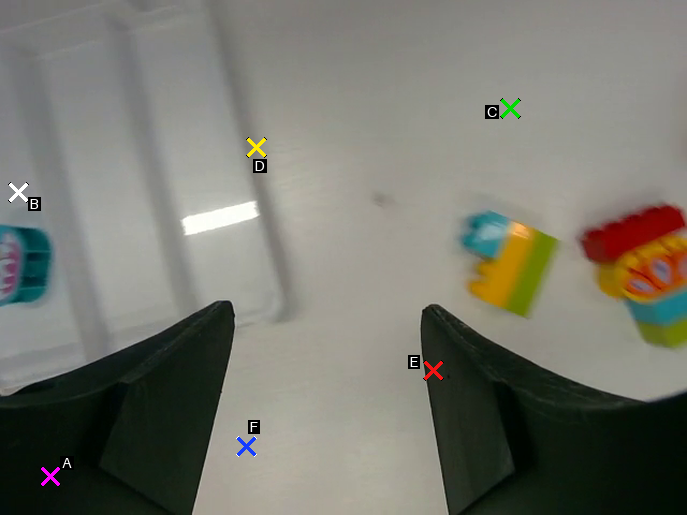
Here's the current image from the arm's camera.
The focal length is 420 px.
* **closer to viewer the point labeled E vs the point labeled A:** the point labeled A
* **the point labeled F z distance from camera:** 34.6 centimetres
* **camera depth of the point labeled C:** 33.3 centimetres
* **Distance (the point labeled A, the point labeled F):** 31.2 centimetres
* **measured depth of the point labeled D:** 34.1 centimetres
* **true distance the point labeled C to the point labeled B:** 41.1 centimetres
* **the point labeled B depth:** 34.8 centimetres
